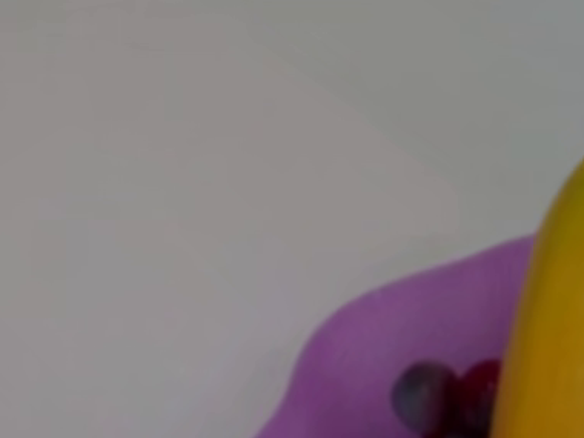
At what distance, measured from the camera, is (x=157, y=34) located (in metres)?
0.420

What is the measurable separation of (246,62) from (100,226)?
3.85 inches

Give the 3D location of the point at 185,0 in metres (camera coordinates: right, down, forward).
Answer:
(-0.049, -0.100, 0.431)

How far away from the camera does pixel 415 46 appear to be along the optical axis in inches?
15.48

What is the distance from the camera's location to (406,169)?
0.353 meters

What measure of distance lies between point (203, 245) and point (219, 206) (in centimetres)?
1.8

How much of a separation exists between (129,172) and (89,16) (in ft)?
0.333

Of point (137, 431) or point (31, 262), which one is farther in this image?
point (31, 262)

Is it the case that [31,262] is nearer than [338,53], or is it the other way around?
[31,262]

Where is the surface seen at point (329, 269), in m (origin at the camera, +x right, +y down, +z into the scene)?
(0.013, 0.018, 0.331)

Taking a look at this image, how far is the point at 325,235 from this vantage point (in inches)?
13.38

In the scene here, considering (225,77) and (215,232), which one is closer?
(215,232)

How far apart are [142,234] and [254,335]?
0.211 feet

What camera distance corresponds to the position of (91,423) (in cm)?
30.9

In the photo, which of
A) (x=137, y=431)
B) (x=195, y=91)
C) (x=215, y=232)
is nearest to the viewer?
(x=137, y=431)

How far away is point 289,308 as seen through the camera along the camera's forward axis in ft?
1.061

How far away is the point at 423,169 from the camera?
35.2 cm

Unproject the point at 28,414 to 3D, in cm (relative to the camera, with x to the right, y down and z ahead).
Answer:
(-8.5, 6.3, 31.4)

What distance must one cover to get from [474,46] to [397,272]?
118mm

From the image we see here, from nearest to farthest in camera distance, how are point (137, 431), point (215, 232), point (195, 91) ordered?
point (137, 431)
point (215, 232)
point (195, 91)

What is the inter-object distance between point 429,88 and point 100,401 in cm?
17.5

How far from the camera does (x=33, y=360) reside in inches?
12.85

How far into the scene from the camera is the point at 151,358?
31.9cm
